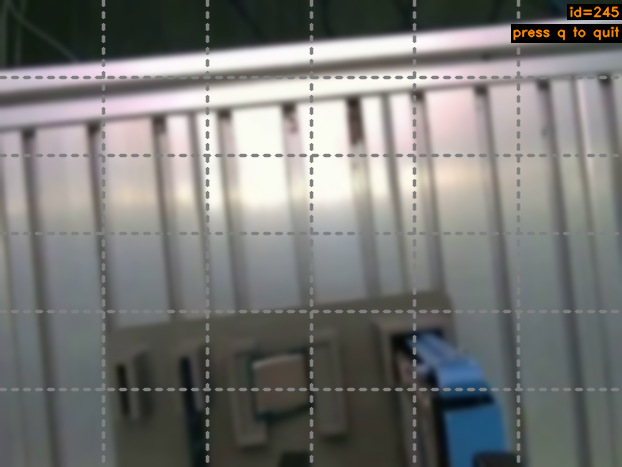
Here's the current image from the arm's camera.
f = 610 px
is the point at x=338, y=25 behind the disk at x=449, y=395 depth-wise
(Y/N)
Y

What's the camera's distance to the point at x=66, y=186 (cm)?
38.4cm

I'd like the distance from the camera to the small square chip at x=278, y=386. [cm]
35.5cm

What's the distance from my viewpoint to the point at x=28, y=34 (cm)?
127.0cm

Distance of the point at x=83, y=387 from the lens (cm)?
37.7cm

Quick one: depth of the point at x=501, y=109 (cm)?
37.5cm

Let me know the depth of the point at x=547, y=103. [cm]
38.0cm

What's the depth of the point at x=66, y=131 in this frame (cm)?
38.5cm

